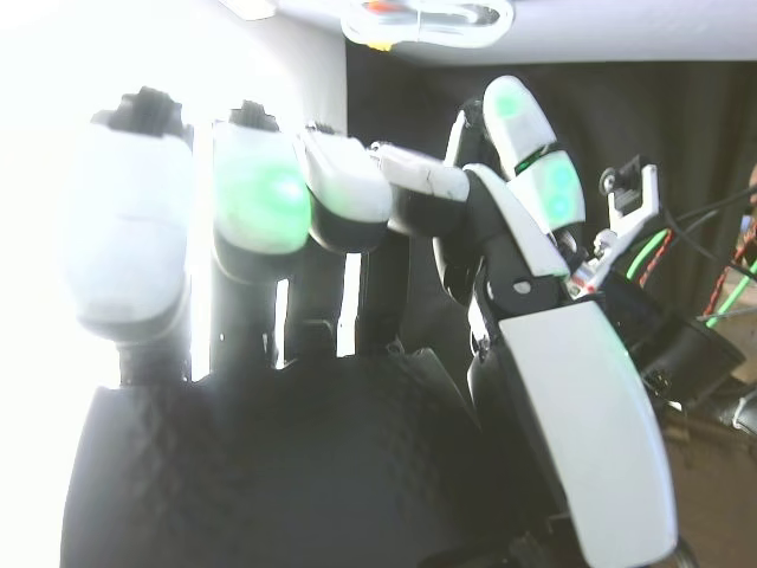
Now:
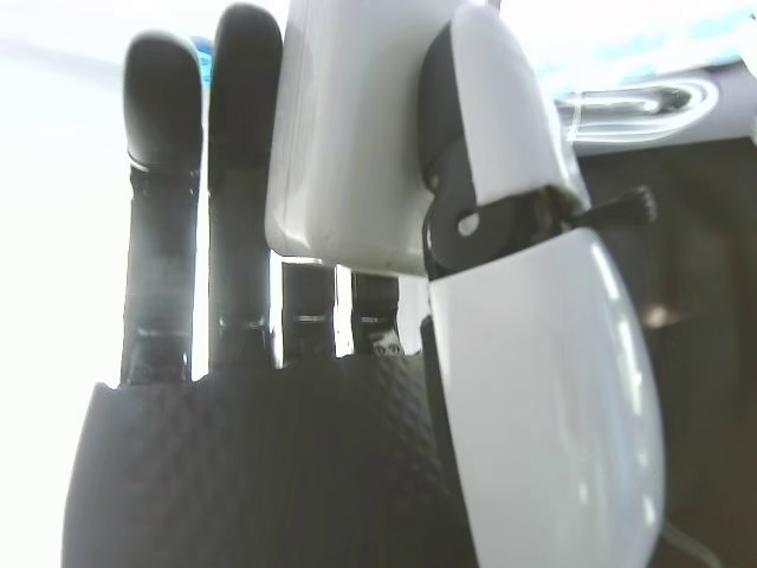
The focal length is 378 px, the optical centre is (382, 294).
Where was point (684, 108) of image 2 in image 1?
[496, 24]
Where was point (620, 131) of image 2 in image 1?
[452, 37]
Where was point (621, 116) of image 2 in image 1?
[452, 24]
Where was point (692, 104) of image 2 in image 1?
[501, 22]
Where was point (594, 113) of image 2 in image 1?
[433, 18]
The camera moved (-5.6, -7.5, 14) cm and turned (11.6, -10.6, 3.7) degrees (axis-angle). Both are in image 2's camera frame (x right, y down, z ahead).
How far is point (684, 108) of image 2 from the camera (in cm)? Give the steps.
In image 1: (496, 24)
Lens distortion: too large to triangulate
Estimated depth ≈ 28.8 cm
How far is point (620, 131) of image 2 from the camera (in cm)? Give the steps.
In image 1: (452, 37)
Lens distortion: too large to triangulate
Estimated depth ≈ 30.6 cm
